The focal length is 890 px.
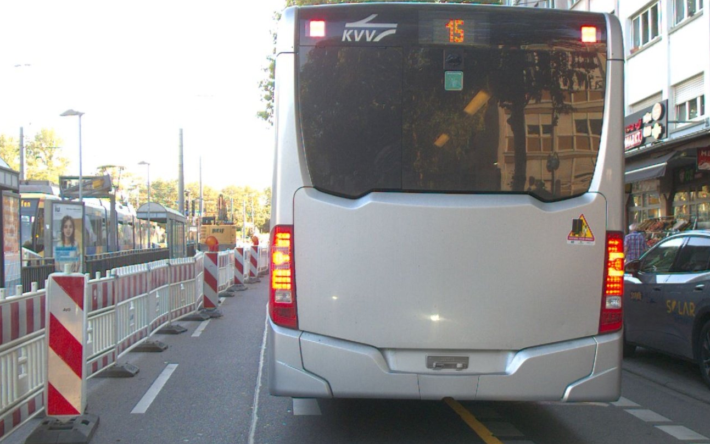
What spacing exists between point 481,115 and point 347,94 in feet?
3.04

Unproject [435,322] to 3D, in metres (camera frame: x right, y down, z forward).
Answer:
(0.55, 0.65, 6.02)

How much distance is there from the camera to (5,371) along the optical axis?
6.05m

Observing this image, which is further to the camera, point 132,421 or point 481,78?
point 132,421

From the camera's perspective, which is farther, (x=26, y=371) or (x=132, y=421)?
(x=132, y=421)

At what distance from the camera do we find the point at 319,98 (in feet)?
20.0

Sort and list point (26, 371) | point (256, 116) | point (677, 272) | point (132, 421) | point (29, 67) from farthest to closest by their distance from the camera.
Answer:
point (256, 116) > point (29, 67) > point (677, 272) > point (132, 421) > point (26, 371)

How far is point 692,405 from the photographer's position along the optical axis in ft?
27.4

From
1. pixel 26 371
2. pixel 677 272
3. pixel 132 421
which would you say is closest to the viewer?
pixel 26 371

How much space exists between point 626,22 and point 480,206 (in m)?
1.61

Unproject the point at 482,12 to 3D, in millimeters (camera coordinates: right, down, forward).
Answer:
(883, -1382, 6161)

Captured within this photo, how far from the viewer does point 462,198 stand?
6045 mm

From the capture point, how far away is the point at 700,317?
369 inches

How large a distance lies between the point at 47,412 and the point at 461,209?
3.47 meters

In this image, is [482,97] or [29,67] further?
[29,67]

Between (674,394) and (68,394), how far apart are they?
19.1ft

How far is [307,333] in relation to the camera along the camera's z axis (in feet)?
19.9

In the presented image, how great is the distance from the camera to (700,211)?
24.3 metres

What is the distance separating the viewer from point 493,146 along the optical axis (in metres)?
6.06

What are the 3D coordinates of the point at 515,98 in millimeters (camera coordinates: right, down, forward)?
(1101, -809, 6080)

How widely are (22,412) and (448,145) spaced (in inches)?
139

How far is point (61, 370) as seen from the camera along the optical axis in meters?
6.69

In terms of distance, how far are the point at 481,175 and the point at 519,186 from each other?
265mm
